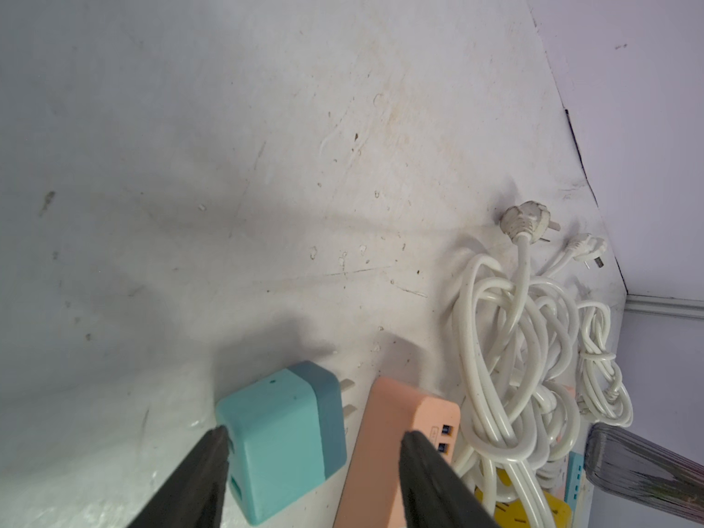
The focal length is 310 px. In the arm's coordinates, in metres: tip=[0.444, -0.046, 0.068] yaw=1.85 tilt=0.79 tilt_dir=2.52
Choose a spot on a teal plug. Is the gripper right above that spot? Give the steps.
Teal plug: at (281, 431)
Going straight down, the gripper lands at: (280, 419)
Gap right in the image: about 0.001 m
Gap up in the image: about -0.004 m
Image right, in the arm's axes = (cos(yaw), sin(yaw)) = (cos(1.85), sin(1.85)) = (-0.276, 0.961)
Image up, in the arm's axes = (-sin(yaw), cos(yaw)) = (-0.961, -0.276)
Move = gap right * image right + gap up * image up = 0.001 * (-0.276, 0.961) + (-0.004) * (-0.961, -0.276) = (0.004, 0.002) m
Target = tip + move = (0.444, -0.046) + (0.004, 0.002) = (0.448, -0.044) m
Distance to move = sqrt(0.004^2 + 0.002^2) = 0.004 m
Lined up (within 0.02 m)? 0.004 < 0.02, so yes
